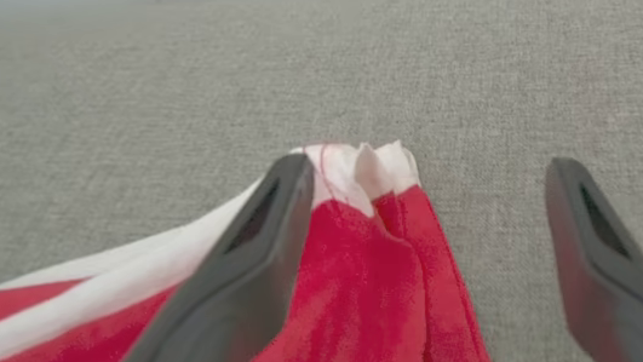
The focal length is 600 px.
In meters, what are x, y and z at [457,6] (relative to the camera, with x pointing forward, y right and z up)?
(0.231, 0.054, 0.070)

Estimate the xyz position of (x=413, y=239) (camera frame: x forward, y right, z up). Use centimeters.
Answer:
(16.2, 2.5, -1.6)

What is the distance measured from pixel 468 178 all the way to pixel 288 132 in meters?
0.07

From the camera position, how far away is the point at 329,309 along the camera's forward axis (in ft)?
0.52

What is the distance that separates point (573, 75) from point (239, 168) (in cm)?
11.6

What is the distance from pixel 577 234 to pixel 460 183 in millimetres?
89

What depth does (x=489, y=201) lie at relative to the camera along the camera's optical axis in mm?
170

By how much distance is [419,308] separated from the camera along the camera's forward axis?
0.15 meters

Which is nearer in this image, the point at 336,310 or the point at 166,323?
the point at 166,323

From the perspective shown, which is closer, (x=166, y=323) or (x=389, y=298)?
(x=166, y=323)

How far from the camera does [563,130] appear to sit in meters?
0.18

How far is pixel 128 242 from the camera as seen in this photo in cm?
20.0

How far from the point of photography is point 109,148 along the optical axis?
0.23m

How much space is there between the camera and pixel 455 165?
0.18 metres

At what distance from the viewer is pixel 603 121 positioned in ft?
0.57

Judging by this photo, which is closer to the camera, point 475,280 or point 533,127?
point 475,280

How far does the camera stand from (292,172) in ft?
0.33

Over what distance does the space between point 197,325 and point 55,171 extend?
17.6 cm

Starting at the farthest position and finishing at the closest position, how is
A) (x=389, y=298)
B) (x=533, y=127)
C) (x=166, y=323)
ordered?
1. (x=533, y=127)
2. (x=389, y=298)
3. (x=166, y=323)

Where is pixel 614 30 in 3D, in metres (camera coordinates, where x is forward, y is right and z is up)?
(0.198, 0.105, 0.053)

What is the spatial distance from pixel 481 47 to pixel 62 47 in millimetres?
191

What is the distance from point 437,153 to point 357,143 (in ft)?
0.09

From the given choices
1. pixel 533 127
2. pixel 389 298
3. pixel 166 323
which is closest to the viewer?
pixel 166 323
